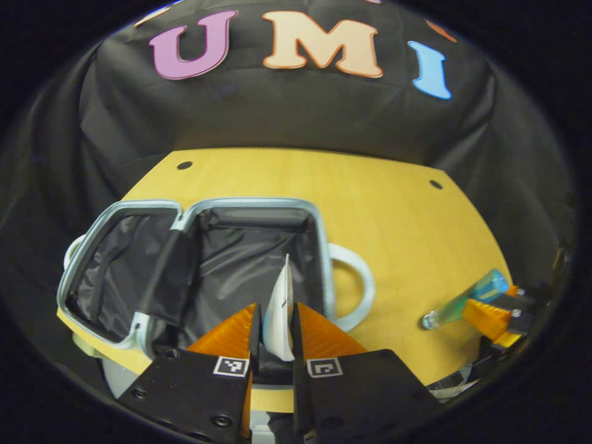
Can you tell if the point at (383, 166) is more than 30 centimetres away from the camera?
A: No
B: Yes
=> B
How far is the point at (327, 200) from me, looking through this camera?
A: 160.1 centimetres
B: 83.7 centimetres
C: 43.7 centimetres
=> C
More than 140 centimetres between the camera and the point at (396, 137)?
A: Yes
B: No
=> B
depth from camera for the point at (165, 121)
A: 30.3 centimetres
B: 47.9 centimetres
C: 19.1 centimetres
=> B
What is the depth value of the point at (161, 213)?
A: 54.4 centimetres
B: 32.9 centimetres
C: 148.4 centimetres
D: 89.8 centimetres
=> B
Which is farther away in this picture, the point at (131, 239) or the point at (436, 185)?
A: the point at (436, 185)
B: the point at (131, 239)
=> A
